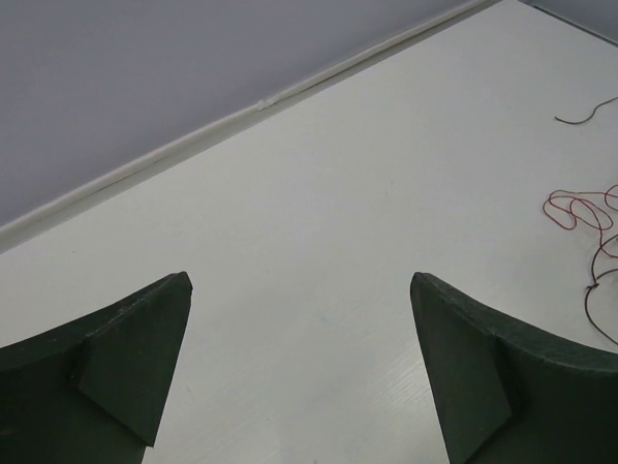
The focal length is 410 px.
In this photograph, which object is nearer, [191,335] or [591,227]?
[191,335]

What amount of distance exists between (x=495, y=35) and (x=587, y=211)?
358 mm

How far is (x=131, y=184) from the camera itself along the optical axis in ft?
1.690

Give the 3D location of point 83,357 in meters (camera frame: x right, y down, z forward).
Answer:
(-0.047, 0.026, 0.083)

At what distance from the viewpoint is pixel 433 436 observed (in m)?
0.327

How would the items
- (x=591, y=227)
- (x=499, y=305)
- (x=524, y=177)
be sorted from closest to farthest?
(x=499, y=305), (x=591, y=227), (x=524, y=177)

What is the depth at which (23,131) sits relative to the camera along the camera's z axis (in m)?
0.434

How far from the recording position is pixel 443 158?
1.644ft

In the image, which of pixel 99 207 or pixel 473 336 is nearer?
pixel 473 336

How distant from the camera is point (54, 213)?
50.2 cm

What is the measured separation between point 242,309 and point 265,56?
13.77 inches

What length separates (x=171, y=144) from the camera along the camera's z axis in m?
0.543

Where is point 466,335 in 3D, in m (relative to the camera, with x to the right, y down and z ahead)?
(0.038, 0.025, 0.097)

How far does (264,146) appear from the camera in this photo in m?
0.532

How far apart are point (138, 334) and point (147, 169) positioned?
1.519 ft

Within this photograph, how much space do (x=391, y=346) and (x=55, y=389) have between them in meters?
0.331

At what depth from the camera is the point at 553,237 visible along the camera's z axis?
1.404 ft

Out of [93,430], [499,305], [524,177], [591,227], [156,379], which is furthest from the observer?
[524,177]

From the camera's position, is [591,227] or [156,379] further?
[591,227]

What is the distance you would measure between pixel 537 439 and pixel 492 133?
52.2cm

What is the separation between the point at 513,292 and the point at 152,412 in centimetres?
37.2

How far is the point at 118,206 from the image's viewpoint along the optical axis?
0.489 metres

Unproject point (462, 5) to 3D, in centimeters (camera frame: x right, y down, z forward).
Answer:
(27.1, -39.9, 70.5)
